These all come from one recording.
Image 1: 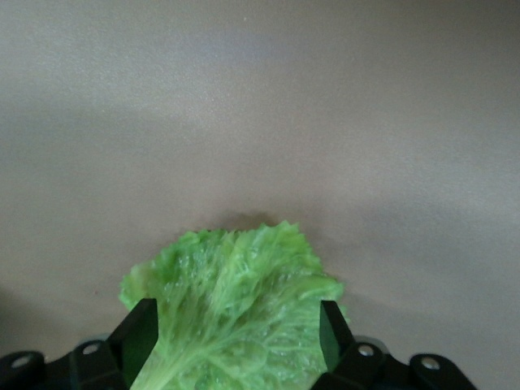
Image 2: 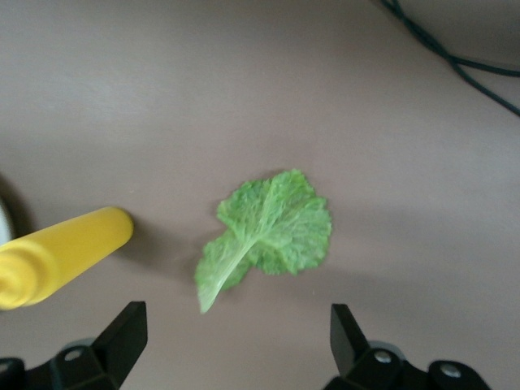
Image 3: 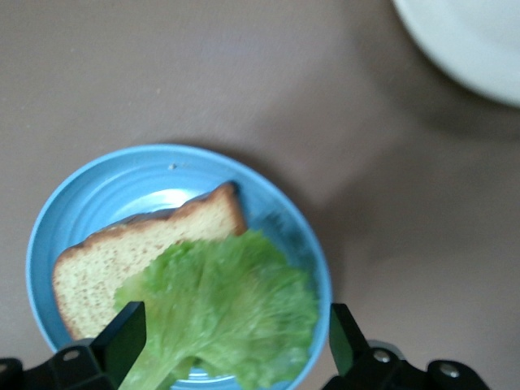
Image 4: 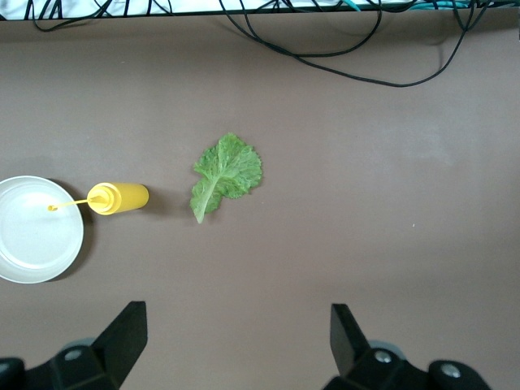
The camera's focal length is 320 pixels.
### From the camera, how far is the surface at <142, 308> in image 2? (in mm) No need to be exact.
146 millimeters.

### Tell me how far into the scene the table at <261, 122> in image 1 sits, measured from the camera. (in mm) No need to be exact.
169 millimeters.

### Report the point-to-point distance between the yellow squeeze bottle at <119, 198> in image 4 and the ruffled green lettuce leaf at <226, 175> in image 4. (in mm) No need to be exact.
194 millimeters.

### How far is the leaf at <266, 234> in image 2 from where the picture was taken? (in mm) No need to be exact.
331 millimeters.

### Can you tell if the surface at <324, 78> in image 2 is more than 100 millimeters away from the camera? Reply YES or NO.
YES.

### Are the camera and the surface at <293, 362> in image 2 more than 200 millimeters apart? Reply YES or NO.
YES.

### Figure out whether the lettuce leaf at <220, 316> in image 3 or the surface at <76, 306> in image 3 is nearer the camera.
The lettuce leaf at <220, 316> in image 3.

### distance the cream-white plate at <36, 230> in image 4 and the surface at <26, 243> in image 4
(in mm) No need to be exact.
30 millimeters.

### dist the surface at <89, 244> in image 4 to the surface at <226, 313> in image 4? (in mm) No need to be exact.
296 millimeters.

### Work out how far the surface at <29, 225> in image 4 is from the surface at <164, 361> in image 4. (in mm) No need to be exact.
365 millimeters.

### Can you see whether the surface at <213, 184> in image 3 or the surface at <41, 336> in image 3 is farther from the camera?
The surface at <41, 336> in image 3.

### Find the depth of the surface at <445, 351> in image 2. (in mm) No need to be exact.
371 millimeters.

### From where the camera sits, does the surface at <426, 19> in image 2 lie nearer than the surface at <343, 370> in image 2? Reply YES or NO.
NO.

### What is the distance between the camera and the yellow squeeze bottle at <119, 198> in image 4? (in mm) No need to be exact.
464 millimeters.

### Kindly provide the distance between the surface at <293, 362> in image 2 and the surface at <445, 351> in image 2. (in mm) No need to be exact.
181 millimeters.

